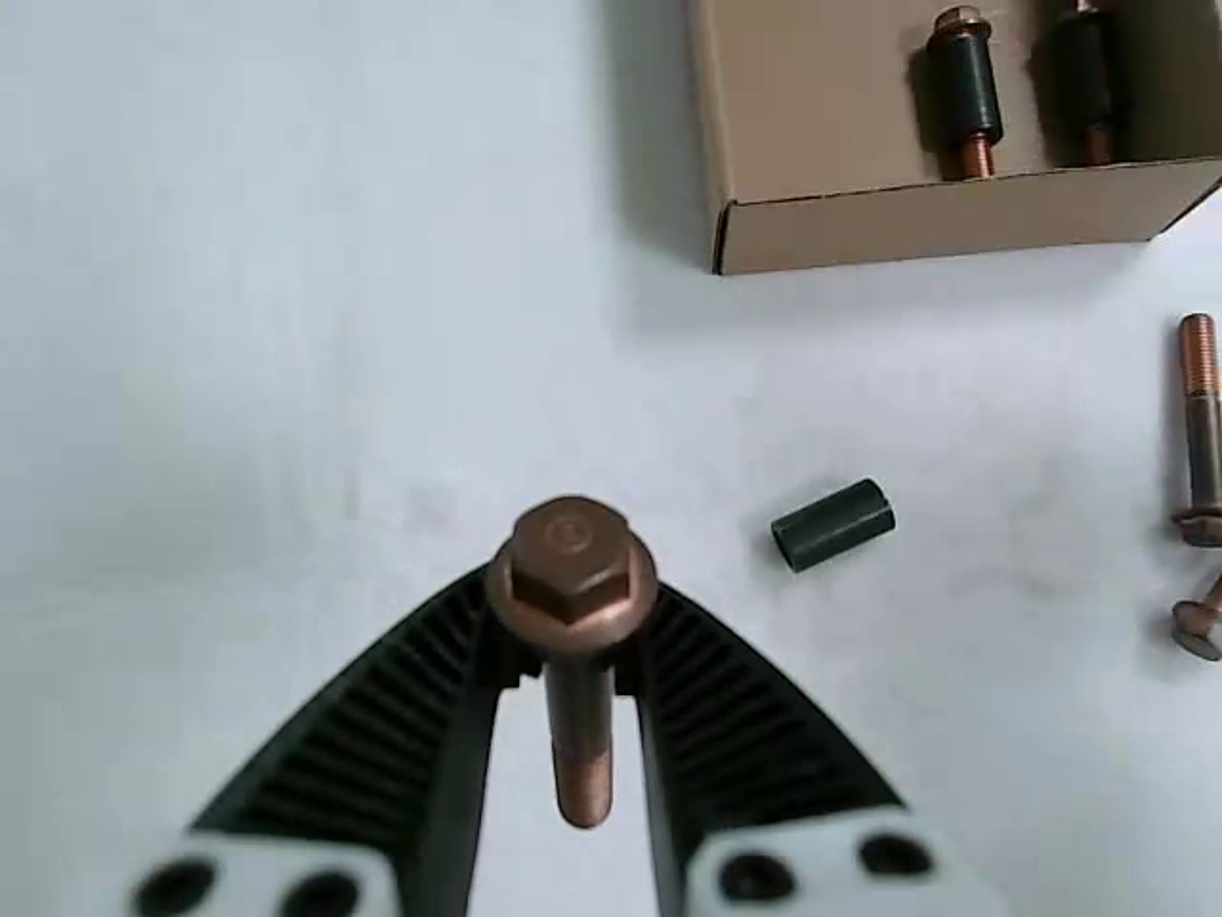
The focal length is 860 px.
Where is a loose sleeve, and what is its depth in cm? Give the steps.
Location: (833, 528)
Opposite edges: (779, 550), (888, 499)
Size in pixels = sqrt((888 - 779)^2 + (550 - 499)^2) = 120 px
Actual size ≈ 3.7 cm
Depth = focal length * actual size / size in pixels = 860 * 3.7 / 120 = 26.5 cm
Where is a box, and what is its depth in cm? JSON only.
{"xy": [953, 216], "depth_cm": 26.4}
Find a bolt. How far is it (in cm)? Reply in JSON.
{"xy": [571, 631], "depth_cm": 11.1}
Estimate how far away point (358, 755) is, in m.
0.090
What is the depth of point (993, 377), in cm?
28.4
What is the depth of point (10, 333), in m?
0.318
